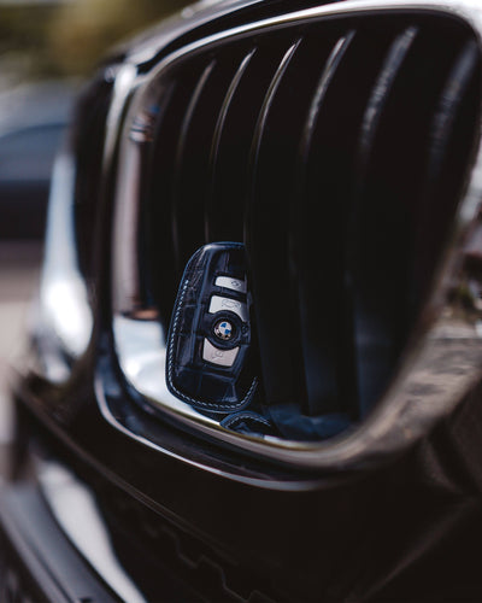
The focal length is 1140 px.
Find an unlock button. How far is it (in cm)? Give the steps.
Pixel: (218, 355)
Edges: (203, 350), (235, 358)
Span in pixels = √((235 - 203)² + (358 - 350)²) = 33 px
True span ≈ 1.8 cm
Depth = focal length · true span / span in pixels = 1140 · 1.8 / 33 = 62.2 cm
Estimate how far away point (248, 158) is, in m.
0.61
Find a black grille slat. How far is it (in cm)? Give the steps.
Pixel: (393, 200)
Edges: (364, 410), (411, 27)
Span in pixels = √((411 - 364)² + (410 - 27)²) = 386 px
True span ≈ 19.8 cm
Depth = focal length · true span / span in pixels = 1140 · 19.8 / 386 = 58.5 cm
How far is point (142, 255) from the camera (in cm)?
70.5
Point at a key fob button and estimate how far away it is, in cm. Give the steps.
Pixel: (229, 306)
Edges: (211, 302), (247, 312)
Span in pixels = √((247 - 211)² + (312 - 302)²) = 37 px
True span ≈ 2.0 cm
Depth = focal length · true span / span in pixels = 1140 · 2.0 / 37 = 61.6 cm
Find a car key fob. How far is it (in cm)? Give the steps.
Pixel: (212, 332)
Edges: (210, 411), (216, 243)
Span in pixels = √((216 - 210)² + (411 - 243)²) = 168 px
True span ≈ 9.0 cm
Depth = focal length · true span / span in pixels = 1140 · 9.0 / 168 = 61.1 cm
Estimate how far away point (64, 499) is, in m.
0.72
